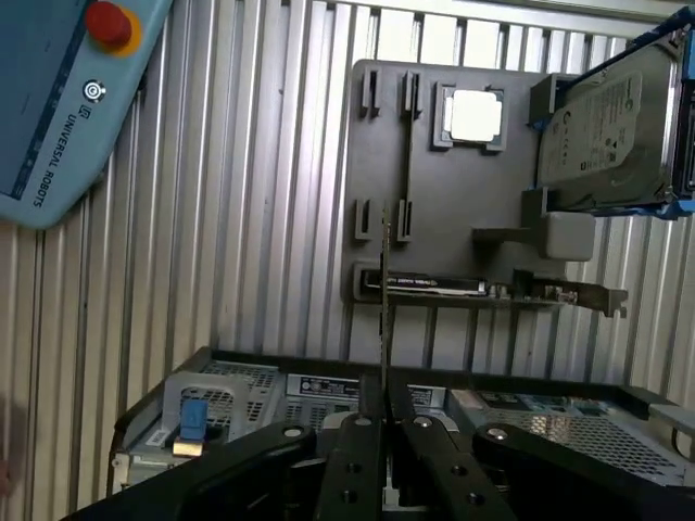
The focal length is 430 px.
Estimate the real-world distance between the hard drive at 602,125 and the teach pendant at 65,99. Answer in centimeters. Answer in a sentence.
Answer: I get 40.3 centimetres.
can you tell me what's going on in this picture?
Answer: a black gripper points toward an open piece of computer hardware on a ribbed metal surface, with a grey parts holder, a hard drive and a robot control pendant around it.
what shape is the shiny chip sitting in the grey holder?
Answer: it's roughly square.
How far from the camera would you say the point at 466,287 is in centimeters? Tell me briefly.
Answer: Close to 31.6 centimetres.
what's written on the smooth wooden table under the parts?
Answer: it's not wood, it's a ribbed metal surface
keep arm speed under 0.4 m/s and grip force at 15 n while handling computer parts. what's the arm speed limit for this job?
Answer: 0.4 m/s
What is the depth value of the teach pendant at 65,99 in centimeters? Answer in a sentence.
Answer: The depth is 33.2 centimetres.
